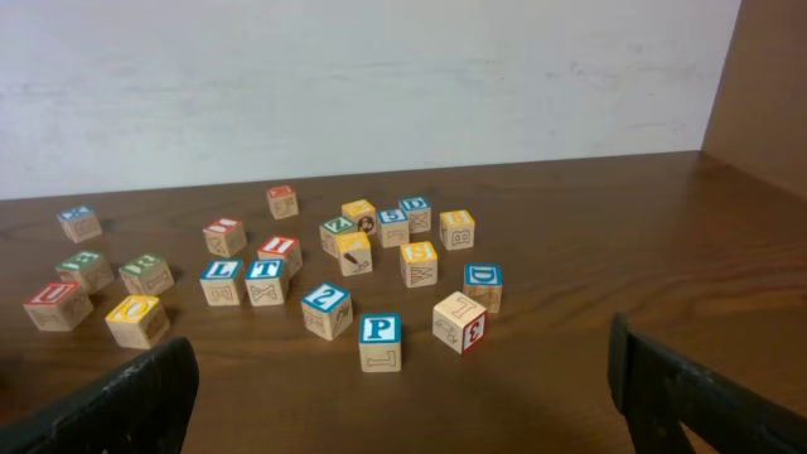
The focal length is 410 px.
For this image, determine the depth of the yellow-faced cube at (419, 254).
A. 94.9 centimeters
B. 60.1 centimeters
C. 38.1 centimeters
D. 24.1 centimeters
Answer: C
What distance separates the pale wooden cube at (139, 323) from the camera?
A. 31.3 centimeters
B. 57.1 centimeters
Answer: A
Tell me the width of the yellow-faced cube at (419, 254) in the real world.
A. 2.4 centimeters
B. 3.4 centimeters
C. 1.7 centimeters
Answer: B
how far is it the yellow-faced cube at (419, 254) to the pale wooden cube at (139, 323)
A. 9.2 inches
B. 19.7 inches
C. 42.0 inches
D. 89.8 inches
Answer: A
